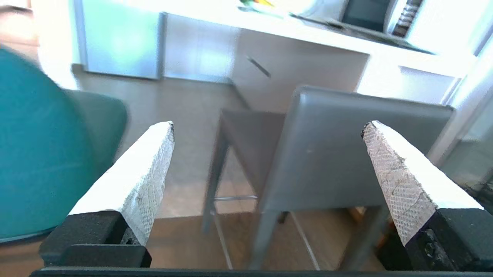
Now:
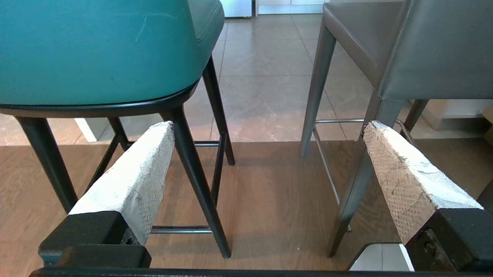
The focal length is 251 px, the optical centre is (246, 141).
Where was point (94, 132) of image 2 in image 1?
out of view
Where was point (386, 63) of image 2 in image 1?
[264, 188]
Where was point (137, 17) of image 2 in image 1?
[36, 172]
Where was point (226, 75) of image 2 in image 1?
[127, 140]
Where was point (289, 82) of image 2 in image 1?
[192, 151]
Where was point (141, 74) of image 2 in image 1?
[30, 213]
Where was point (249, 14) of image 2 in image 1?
[155, 77]
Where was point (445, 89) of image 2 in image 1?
[304, 204]
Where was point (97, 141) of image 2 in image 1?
out of view
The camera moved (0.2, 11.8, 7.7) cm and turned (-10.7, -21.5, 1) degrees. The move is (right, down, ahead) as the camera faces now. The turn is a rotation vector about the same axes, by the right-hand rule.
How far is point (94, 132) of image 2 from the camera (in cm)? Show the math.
In image 1: out of view, so can't triangulate
Estimated depth ≈ 109.6 cm
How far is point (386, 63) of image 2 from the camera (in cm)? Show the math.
In image 1: (264, 188)
Lens distortion: small
Without the rotation = (264, 188) rotated by (10.7, 21.5, -1) degrees = (366, 141)
Shift in y = 141 - 63 = 78 px
Pixels from centre = 141 - 141 = 0 px
Depth = (focal length × move down - pixels from centre × move ahead) / shift = (251 × 11.8 - 0 × 7.7) / 78 = (2961.8 - 0) / 78 = 2961.8 / 78 = 38.0 cm
